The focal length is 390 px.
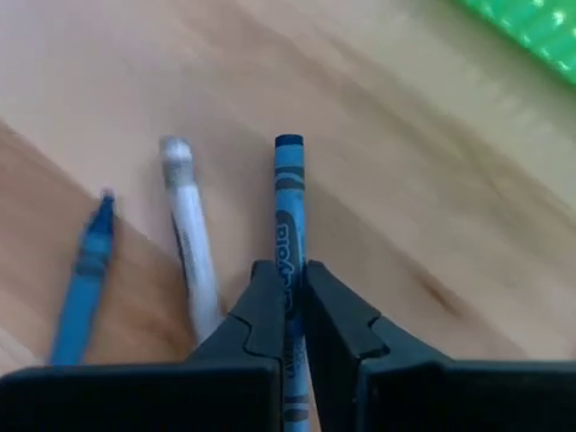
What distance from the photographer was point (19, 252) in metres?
0.10

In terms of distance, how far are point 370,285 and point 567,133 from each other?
78mm

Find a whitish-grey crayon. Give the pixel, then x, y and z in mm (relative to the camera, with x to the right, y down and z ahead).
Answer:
(186, 228), at (-28, 3, 104)

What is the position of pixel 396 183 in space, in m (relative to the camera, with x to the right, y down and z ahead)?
(0.032, -0.010, 0.117)

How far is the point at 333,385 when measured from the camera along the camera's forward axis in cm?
7.1

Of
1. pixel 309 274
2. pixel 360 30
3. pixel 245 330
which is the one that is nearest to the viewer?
pixel 245 330

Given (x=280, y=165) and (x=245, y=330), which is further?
(x=280, y=165)

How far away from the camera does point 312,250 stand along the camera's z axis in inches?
4.45

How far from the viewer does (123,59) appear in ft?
0.36

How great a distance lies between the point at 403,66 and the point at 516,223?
0.06 meters

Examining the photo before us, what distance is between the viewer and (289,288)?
0.290 feet

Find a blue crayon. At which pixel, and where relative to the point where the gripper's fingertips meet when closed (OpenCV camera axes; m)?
[289,205], offset (-0.003, -0.021, -0.005)

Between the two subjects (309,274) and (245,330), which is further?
(309,274)

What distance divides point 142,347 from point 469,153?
0.364ft

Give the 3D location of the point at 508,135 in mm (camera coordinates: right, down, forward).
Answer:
(67, -25, 122)

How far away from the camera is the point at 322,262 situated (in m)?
0.11

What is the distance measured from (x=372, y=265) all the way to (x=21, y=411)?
9.5 centimetres

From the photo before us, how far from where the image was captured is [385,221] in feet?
0.38

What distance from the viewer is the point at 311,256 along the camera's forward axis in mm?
113
